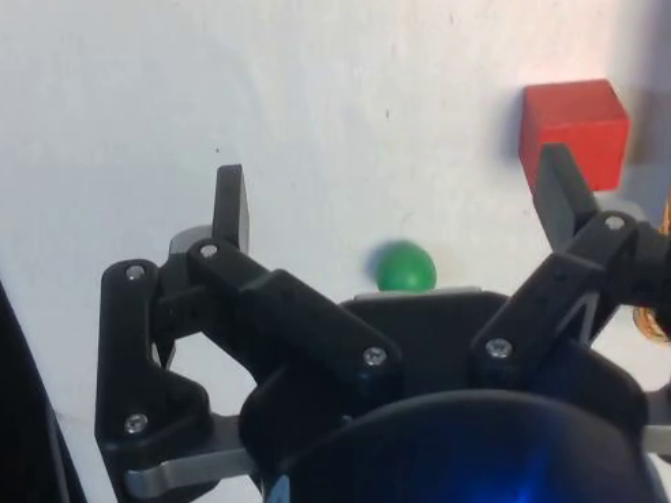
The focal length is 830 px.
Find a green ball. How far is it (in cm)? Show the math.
Location: (405, 267)
Edges: (377, 266), (434, 266)
Span in the image = 434 - 377 = 57 px
True span ≈ 3.9 cm
Distance from the camera = focal length * true span / span in the image = 830 * 3.9 / 57 = 56.8 cm
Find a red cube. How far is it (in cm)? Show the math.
Location: (572, 126)
Edges: (520, 134), (628, 134)
Span in the image = 628 - 520 = 108 px
True span ≈ 6.5 cm
Distance from the camera = focal length * true span / span in the image = 830 * 6.5 / 108 = 50.0 cm
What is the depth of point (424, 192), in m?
0.564
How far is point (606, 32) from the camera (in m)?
0.486
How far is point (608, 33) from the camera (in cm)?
48.6
